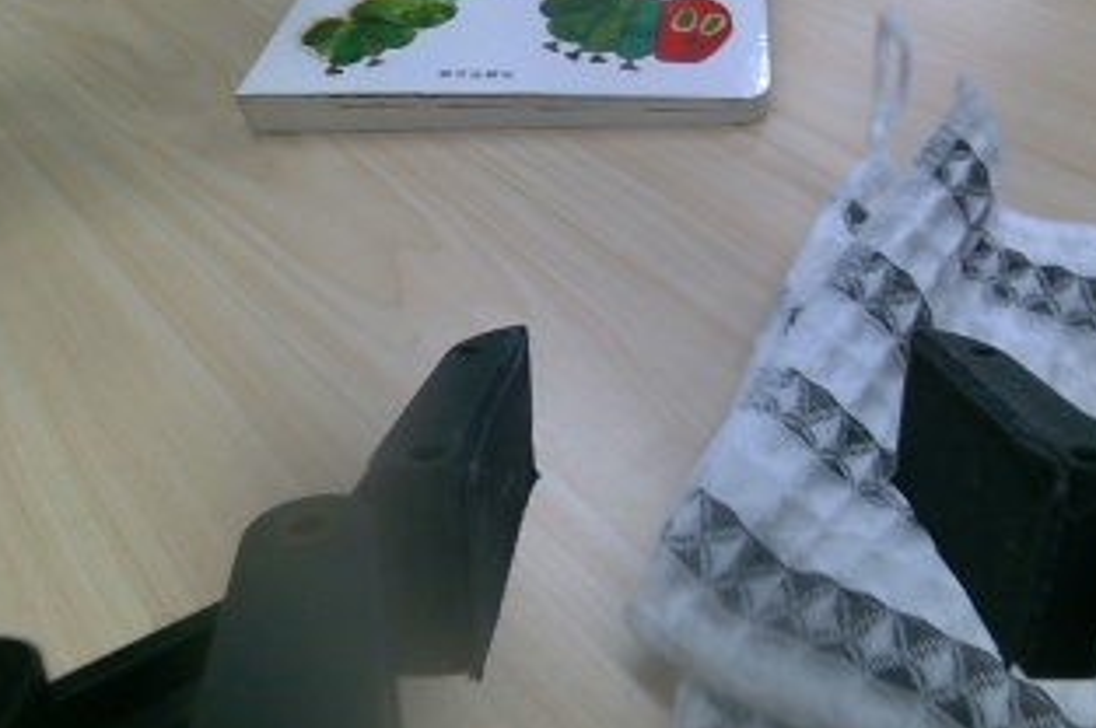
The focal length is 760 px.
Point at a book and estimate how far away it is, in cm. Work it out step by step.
Position in the image: (467, 22)
Edges: (280, 27), (763, 17)
Span in pixels = sqrt((763 - 280)^2 + (27 - 17)^2) = 483 px
Real span: about 17.7 cm
Depth = focal length * real span / span in pixels = 760 * 17.7 / 483 = 27.9 cm
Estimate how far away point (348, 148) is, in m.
0.256
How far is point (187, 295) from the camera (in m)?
0.220
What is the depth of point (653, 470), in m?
0.175
